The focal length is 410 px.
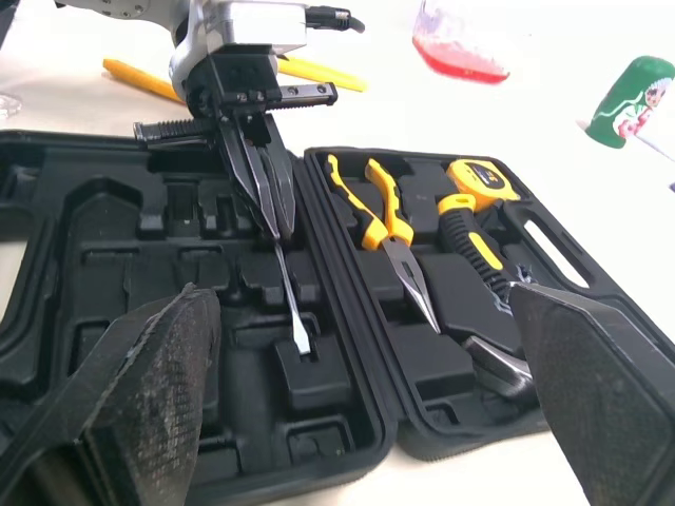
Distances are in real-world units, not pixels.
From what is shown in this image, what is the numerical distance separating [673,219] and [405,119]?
321 mm

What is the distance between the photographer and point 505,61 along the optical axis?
2.110 ft

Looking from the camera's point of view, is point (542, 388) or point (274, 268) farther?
point (274, 268)

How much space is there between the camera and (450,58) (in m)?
0.633

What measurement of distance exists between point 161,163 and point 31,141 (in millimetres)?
77

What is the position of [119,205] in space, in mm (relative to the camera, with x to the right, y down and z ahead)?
(-135, -28, 256)

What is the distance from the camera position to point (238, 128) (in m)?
0.237

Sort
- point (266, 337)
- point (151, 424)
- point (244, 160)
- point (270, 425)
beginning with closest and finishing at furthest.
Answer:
1. point (151, 424)
2. point (270, 425)
3. point (266, 337)
4. point (244, 160)

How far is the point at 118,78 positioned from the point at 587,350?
0.452 metres

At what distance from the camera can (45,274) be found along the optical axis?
7.72 inches

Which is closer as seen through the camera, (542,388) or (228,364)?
(542,388)

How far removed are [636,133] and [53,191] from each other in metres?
0.690

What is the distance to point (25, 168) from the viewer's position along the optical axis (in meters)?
0.260

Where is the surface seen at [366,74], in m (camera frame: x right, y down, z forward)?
(0.040, -0.238, 0.560)

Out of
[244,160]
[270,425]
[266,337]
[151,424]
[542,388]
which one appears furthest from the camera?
[244,160]

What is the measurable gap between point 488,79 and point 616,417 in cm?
67.4

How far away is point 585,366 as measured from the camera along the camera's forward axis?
69 mm

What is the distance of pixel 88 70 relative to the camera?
1.295 feet

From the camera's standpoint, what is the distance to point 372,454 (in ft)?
0.526

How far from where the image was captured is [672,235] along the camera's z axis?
426mm

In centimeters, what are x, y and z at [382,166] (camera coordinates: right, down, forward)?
(3.6, -6.7, 33.1)

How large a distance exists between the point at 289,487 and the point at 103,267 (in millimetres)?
151
